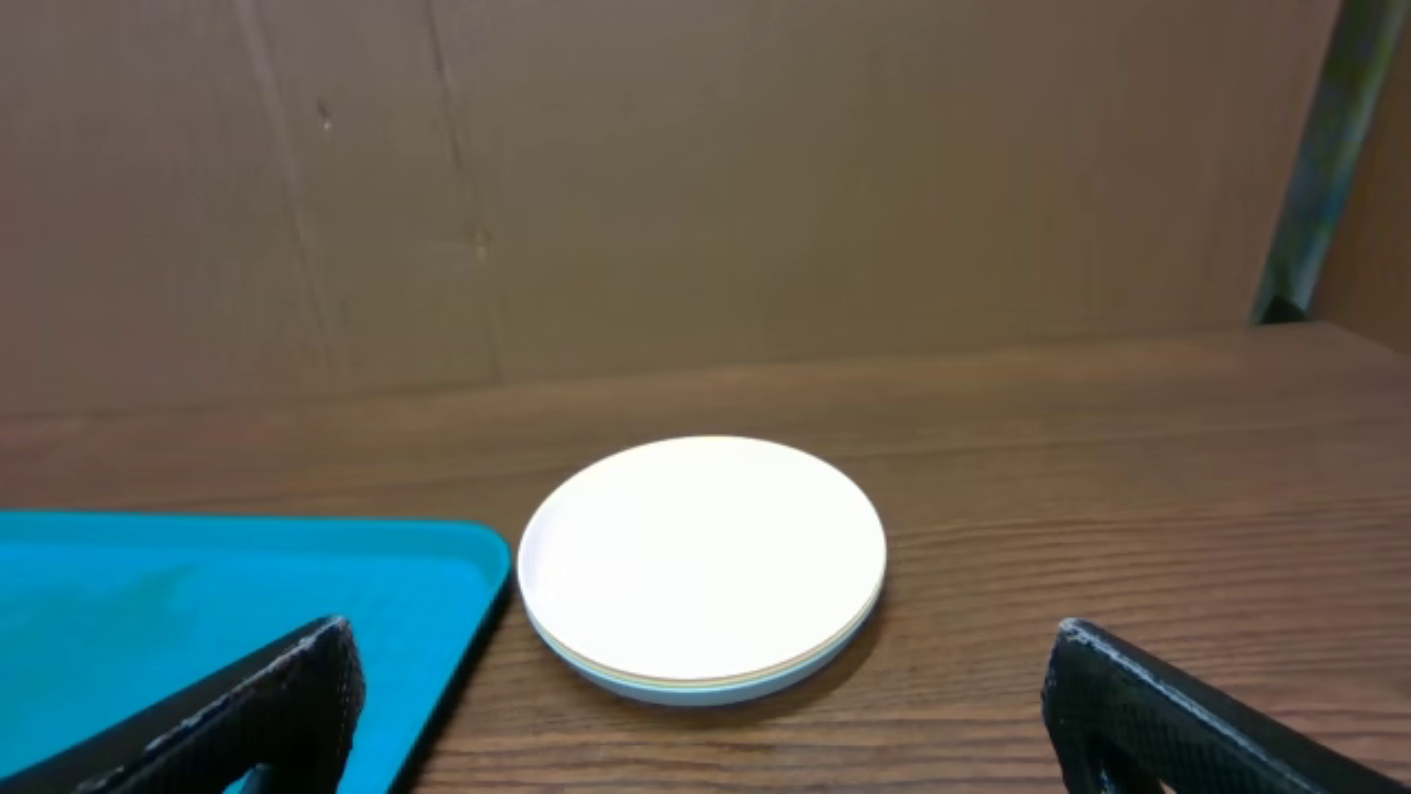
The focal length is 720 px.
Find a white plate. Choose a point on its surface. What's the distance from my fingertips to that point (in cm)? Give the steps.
Where the fingertips would meet: at (697, 657), depth ~ 9.5 cm
White plate: at (702, 550), depth ~ 38.8 cm
Forward = object depth - fingertip depth = 38.8 - 9.5 = 29.3 cm
Right of the fingertips ~ 0.2 cm
Down from the fingertips ~ 5.0 cm
Total distance = sqrt(forward**2 + right**2 + down**2) = sqrt(29.3**2 + 0.2**2 + 5.0**2) = 29.7 cm
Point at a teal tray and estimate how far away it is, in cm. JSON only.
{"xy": [144, 596], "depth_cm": 40.2}
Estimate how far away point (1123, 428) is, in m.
0.483
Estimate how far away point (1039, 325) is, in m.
0.624
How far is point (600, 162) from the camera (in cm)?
57.1
